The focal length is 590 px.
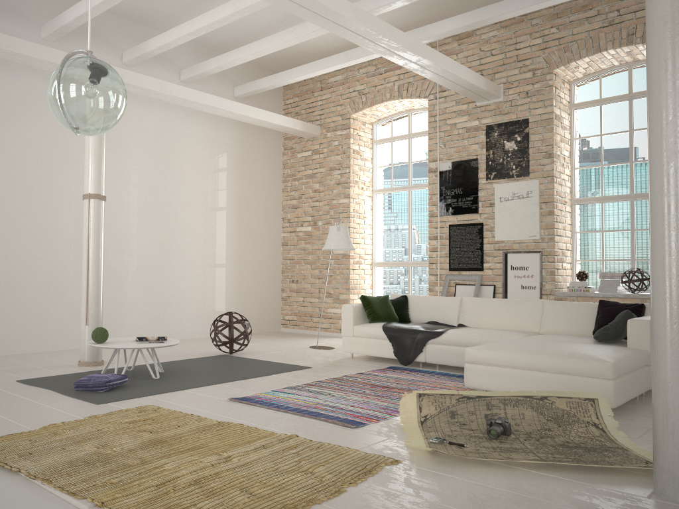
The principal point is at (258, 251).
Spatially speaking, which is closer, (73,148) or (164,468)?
(164,468)

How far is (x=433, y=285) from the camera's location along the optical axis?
878 cm

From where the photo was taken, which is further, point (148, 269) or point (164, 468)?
point (148, 269)

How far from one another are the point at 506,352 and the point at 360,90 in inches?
241

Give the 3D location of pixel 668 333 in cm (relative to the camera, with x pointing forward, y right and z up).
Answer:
(274, 190, -38)

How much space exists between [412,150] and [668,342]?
7.50 m

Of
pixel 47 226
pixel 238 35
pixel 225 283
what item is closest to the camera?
pixel 47 226

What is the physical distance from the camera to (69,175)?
8.01 meters

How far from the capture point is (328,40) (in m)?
9.44

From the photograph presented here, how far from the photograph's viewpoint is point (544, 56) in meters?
7.76

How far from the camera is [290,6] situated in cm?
544

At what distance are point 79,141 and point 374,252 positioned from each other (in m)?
5.23

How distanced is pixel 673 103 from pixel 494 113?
576cm

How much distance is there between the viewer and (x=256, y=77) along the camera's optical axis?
34.8ft

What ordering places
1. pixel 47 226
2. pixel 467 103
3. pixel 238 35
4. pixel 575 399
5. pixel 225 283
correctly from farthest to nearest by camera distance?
pixel 225 283, pixel 238 35, pixel 467 103, pixel 47 226, pixel 575 399

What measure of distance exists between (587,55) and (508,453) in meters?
6.04

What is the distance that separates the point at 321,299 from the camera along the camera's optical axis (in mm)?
10258

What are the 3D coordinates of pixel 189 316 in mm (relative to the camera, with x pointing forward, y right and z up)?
(9412, -1083, -1035)

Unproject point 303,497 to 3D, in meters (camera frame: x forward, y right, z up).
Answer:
(2.71, 0.21, -1.13)

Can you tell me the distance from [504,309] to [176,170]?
5207mm

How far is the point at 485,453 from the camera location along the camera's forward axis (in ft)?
11.0

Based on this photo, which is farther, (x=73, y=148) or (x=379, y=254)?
(x=379, y=254)

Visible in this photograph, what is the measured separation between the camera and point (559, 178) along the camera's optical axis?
7.80 metres
